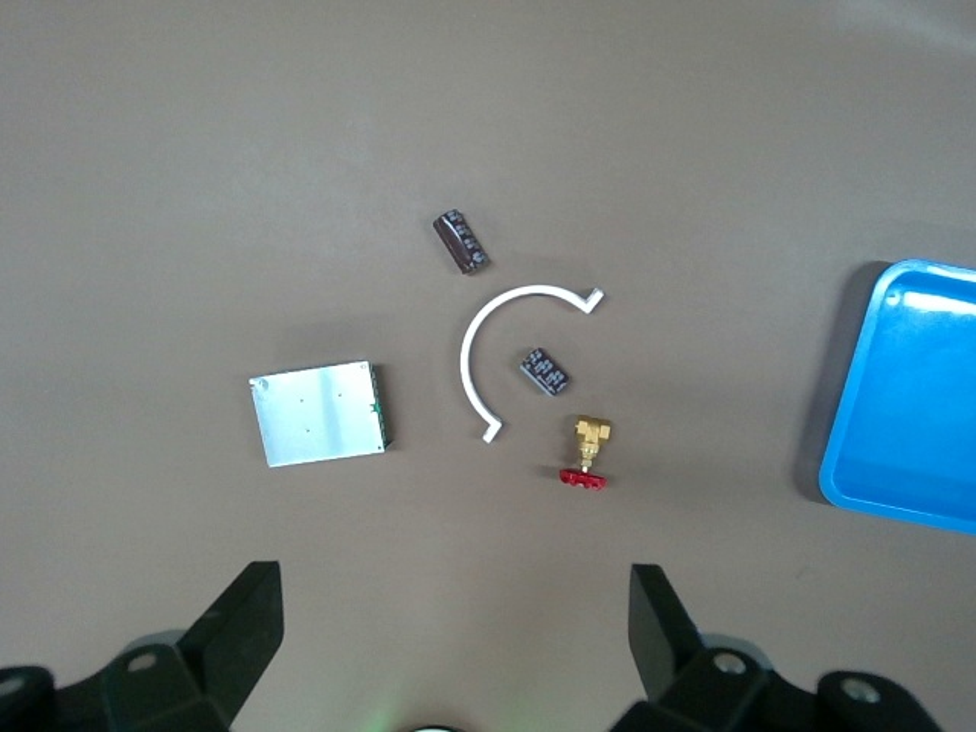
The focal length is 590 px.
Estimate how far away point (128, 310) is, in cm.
65.2
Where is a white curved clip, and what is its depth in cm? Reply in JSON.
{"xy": [551, 290], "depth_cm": 61.5}
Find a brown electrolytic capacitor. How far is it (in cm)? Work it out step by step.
Position in the image: (452, 227)
Edges: (444, 215), (478, 269)
Span in pixels = √((478 − 444)² + (269 − 215)²) = 64 px
True span ≈ 6.4 cm
Distance from the camera = focal length × true span / span in pixels = 590 × 6.4 / 64 = 59.0 cm
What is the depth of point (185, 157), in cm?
62.4
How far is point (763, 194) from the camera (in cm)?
60.3
